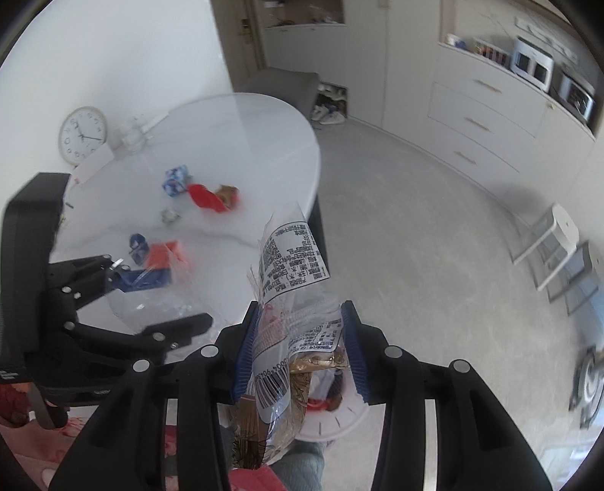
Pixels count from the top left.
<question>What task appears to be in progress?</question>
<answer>Empty wrappers and other litter appear to be being cleared from the table.</answer>
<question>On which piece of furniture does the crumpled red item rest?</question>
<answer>On the white table</answer>
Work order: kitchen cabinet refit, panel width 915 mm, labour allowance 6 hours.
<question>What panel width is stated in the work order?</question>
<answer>915 mm</answer>
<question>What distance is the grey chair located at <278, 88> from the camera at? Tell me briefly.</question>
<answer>69.9 cm.</answer>
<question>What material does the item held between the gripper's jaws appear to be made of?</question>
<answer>Clear, crinkled plastic</answer>
